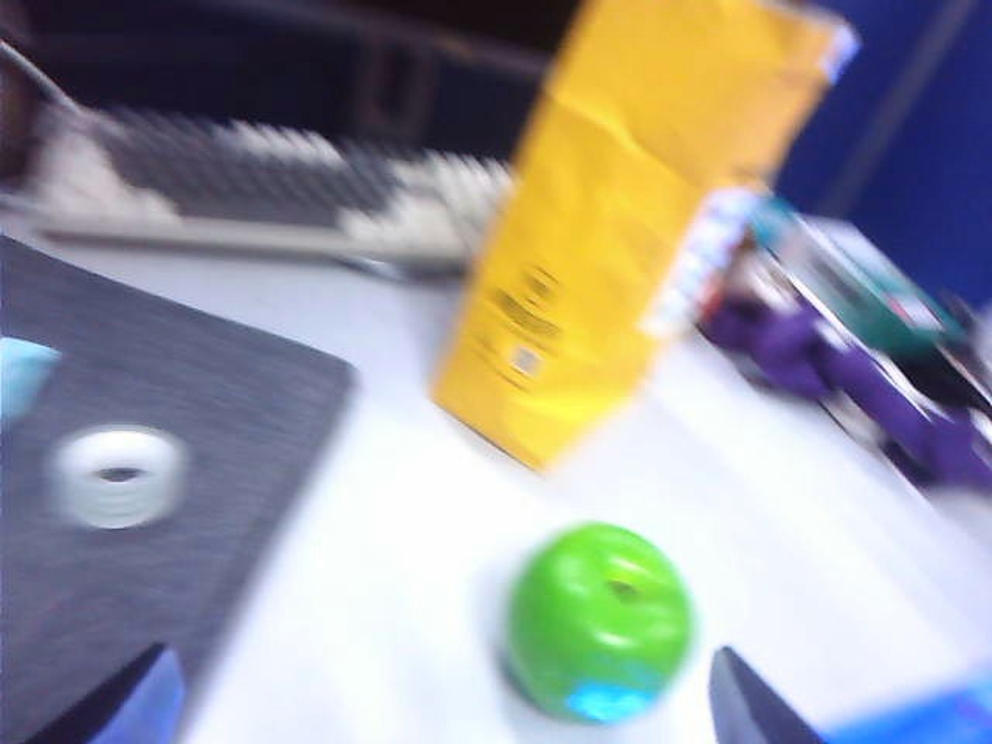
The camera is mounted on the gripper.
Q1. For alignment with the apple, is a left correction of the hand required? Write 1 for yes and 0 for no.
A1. 0

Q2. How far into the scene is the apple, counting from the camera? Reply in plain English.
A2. The apple has a depth from the camera of 27 cm.

